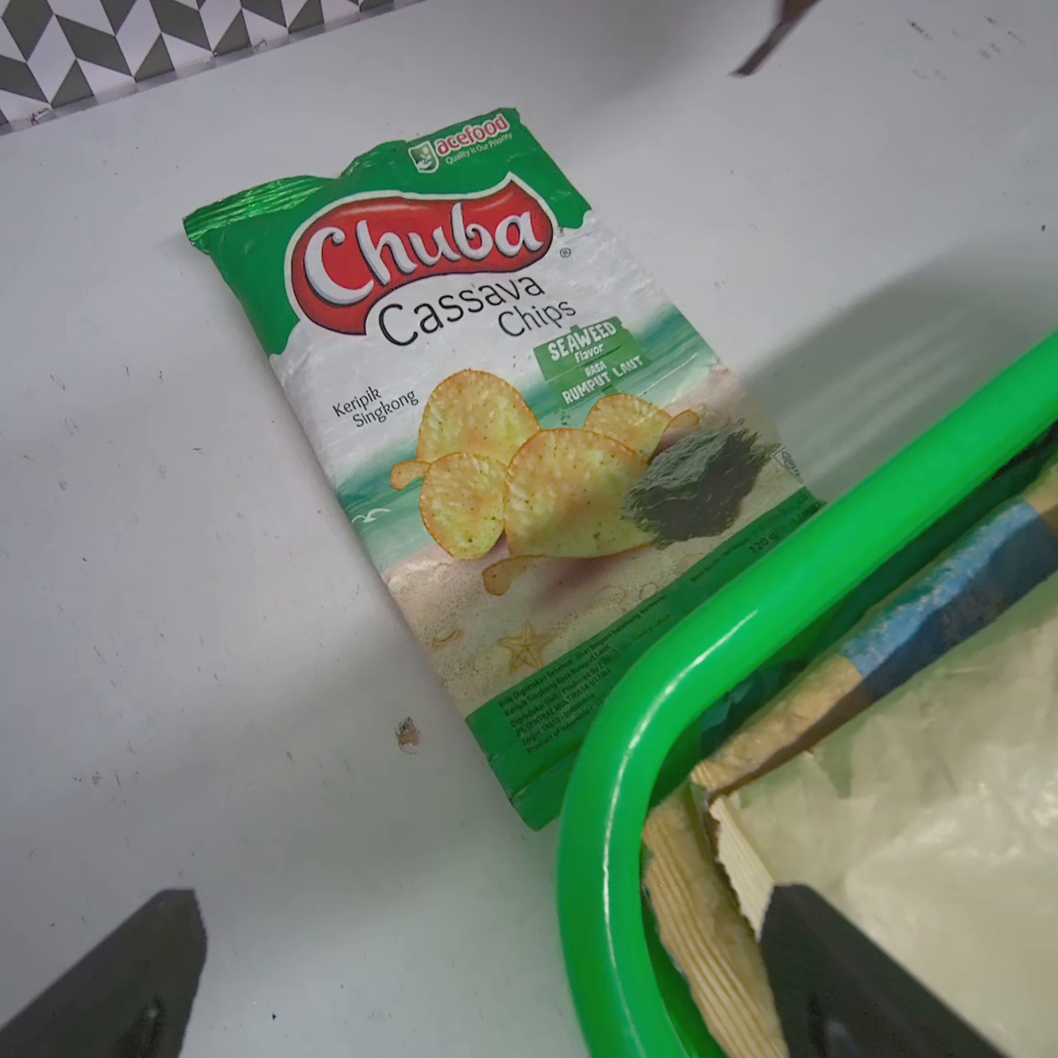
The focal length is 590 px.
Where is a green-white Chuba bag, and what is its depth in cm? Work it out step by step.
Position in the image: (519, 439)
Edge pixels: (353, 528), (694, 328)
Span in pixels = sqrt((694 - 353)**2 + (528 - 328)**2) = 395 px
Real span ~ 18.8 cm
Depth = focal length * real span / span in pixels = 590 * 18.8 / 395 = 28.1 cm
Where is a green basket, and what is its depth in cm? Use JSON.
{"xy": [748, 622], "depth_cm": 15.3}
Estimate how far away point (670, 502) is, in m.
0.258
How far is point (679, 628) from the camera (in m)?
0.154
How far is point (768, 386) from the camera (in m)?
0.284
